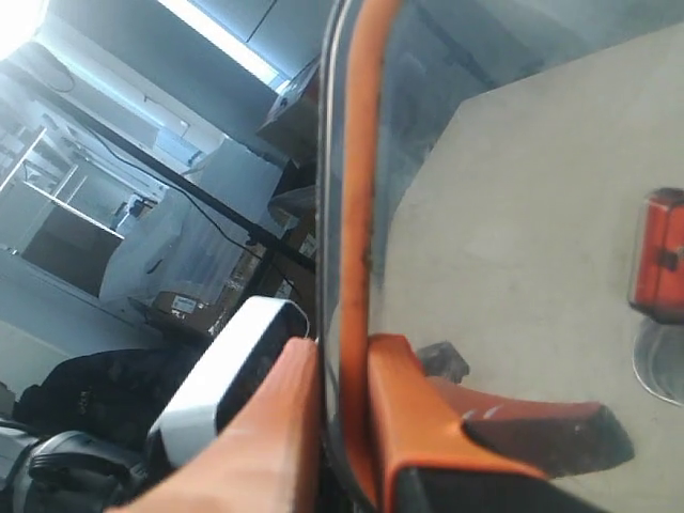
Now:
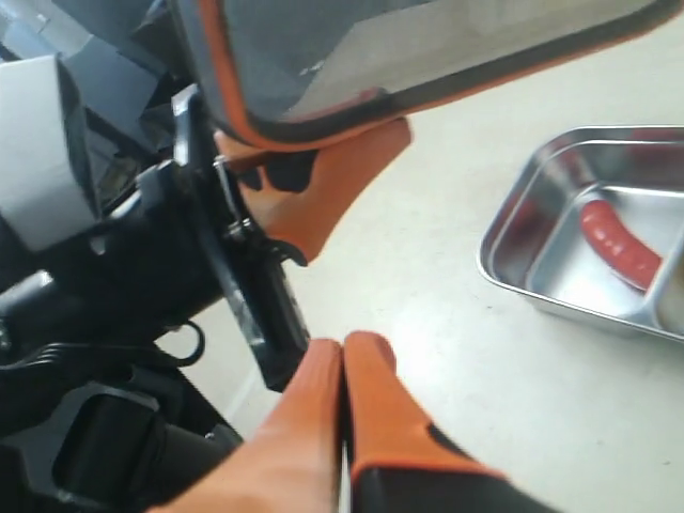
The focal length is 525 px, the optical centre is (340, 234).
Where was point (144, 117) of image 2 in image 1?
[271, 203]
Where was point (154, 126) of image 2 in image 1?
[281, 209]
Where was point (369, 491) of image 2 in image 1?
on the gripper
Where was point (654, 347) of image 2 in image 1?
out of view
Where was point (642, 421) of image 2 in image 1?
out of view
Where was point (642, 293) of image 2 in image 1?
out of view
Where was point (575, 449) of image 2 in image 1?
out of view
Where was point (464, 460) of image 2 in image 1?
on the gripper
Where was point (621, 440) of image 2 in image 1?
out of view
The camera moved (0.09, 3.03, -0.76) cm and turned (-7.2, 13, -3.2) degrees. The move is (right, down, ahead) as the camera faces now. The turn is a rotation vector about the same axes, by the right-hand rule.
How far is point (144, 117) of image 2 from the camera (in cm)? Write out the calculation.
Same point in image 1: (271, 203)
Lens distortion: small
With the camera's turn undone = (271, 203) rotated by (7.2, -13, 3.2) degrees = (145, 124)
Parallax in y = 124 - 117 = 7 px, too small to triangulate
Depth by eye ~ 195.5 cm
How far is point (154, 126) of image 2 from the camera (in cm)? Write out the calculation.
Same point in image 1: (281, 209)
Lens distortion: small
With the camera's turn undone = (281, 209) rotated by (7.2, -13, 3.2) degrees = (157, 132)
Parallax in y = 132 - 126 = 6 px, too small to triangulate
Depth by eye ~ 201.8 cm
